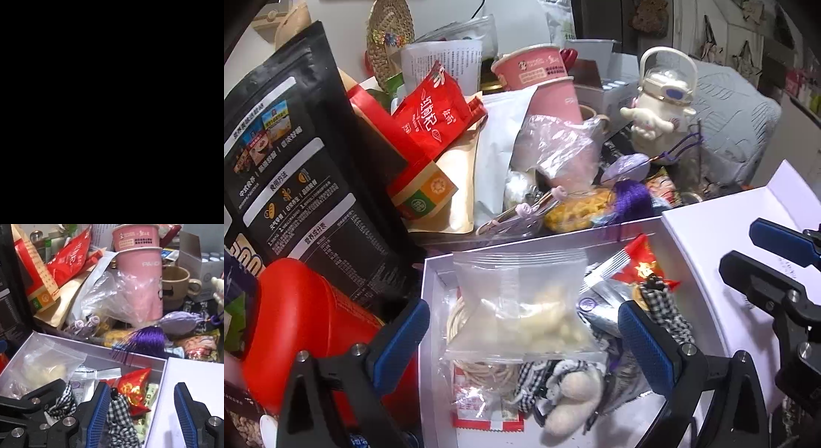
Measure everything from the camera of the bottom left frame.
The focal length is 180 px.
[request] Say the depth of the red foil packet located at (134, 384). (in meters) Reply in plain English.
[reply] From where the picture was taken, the red foil packet located at (134, 384) is about 0.205 meters away.
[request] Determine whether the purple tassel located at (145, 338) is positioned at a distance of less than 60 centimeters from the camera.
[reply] Yes
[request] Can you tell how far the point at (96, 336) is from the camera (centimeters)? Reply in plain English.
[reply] The distance from the camera to the point at (96, 336) is 25.9 centimeters.
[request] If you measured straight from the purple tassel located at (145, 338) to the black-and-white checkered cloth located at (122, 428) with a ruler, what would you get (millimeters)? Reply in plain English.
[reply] As the crow flies, the purple tassel located at (145, 338) to the black-and-white checkered cloth located at (122, 428) is 112 millimeters.
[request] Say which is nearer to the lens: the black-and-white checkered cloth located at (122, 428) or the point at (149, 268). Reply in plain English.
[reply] Between the black-and-white checkered cloth located at (122, 428) and the point at (149, 268), the one that comes first in depth is the black-and-white checkered cloth located at (122, 428).
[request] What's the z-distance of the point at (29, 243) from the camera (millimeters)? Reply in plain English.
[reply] Measured from the camera, the point at (29, 243) is 247 millimeters away.
